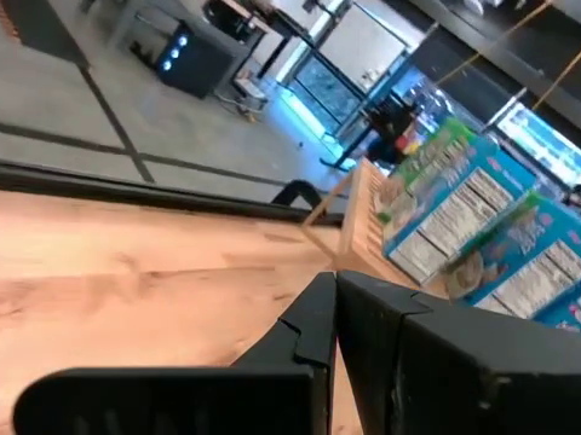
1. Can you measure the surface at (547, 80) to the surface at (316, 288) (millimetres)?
Roughly 4353 millimetres
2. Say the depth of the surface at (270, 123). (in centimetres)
Roughly 438.2 centimetres
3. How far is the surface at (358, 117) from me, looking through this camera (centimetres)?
Roughly 436.1 centimetres
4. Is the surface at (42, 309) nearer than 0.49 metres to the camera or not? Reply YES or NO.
YES
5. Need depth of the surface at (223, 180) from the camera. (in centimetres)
Roughly 257.1 centimetres
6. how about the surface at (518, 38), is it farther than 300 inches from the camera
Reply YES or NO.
NO
